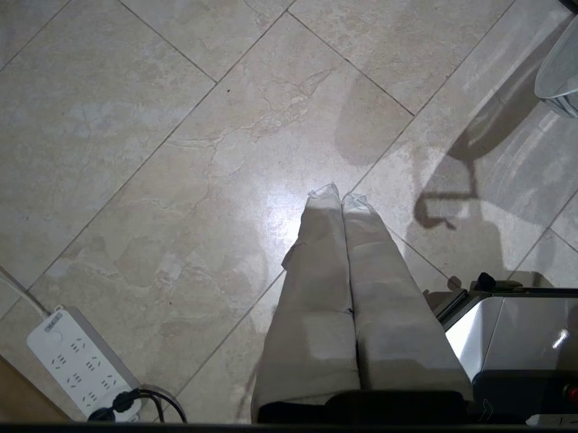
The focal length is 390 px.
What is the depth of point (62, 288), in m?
0.728
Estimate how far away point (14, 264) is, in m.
0.731
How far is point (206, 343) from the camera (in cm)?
72.2
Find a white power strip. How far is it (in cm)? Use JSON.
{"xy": [70, 347], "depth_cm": 70.0}
